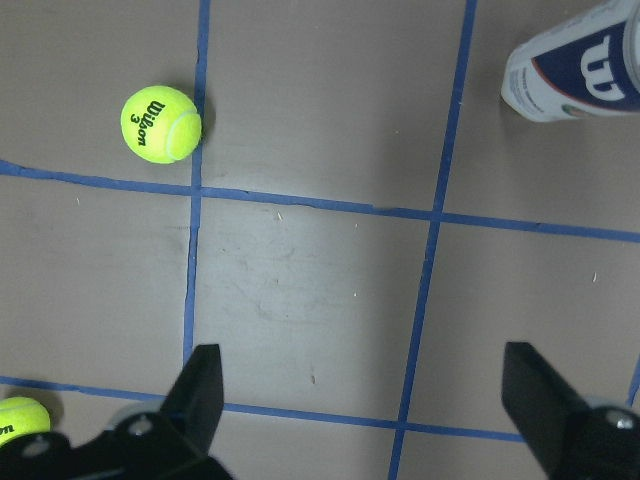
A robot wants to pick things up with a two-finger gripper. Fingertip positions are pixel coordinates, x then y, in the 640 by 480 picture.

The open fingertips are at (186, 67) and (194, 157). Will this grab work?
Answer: No

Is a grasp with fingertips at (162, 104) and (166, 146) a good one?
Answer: No

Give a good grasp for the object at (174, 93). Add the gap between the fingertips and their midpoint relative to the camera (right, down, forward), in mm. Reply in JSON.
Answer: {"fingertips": [[161, 74], [167, 174]], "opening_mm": 86, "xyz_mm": [-146, -100, 416]}

